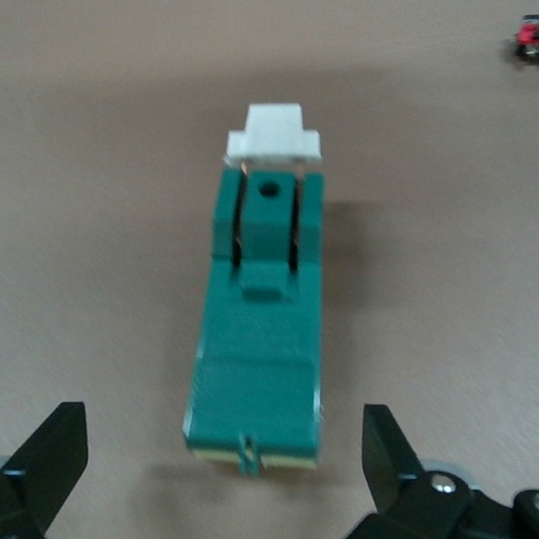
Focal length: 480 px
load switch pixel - (263, 320)
